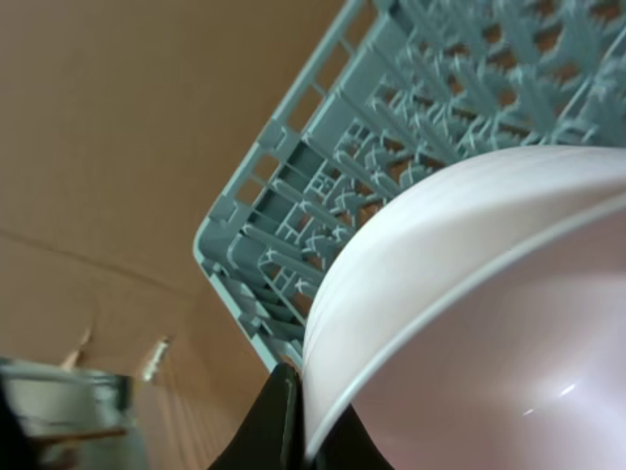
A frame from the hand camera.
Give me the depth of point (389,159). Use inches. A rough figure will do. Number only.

17

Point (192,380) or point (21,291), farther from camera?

point (192,380)

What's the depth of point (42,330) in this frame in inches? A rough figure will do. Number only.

19

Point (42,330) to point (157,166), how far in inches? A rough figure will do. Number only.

9

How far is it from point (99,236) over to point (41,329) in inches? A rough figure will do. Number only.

5

